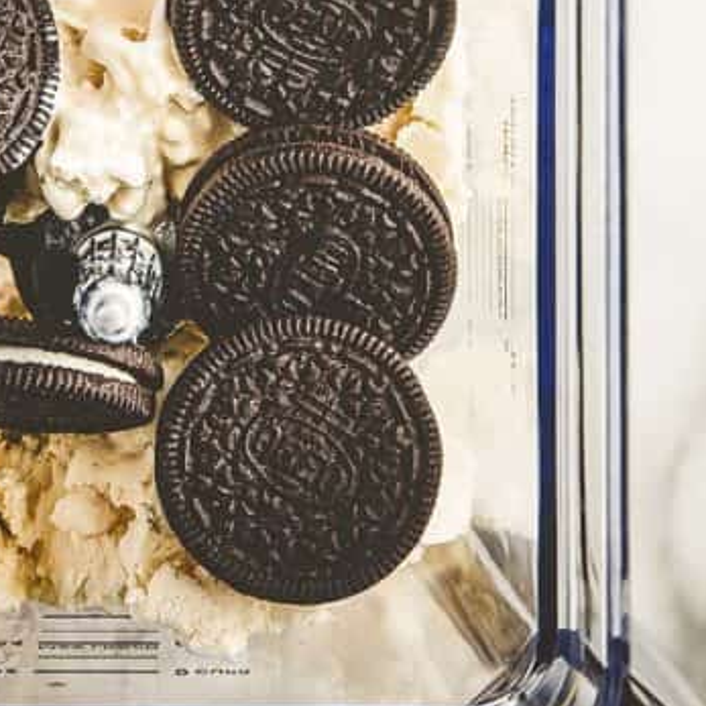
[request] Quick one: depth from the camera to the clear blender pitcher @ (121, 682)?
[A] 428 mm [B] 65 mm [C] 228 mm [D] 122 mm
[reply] A
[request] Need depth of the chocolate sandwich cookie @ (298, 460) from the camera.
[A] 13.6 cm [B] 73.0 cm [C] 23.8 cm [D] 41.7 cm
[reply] D
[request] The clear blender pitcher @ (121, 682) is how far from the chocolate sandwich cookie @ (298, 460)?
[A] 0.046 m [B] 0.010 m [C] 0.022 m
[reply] A
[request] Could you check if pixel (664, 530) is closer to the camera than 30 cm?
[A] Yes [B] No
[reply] B
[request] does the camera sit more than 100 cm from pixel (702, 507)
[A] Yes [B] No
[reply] B
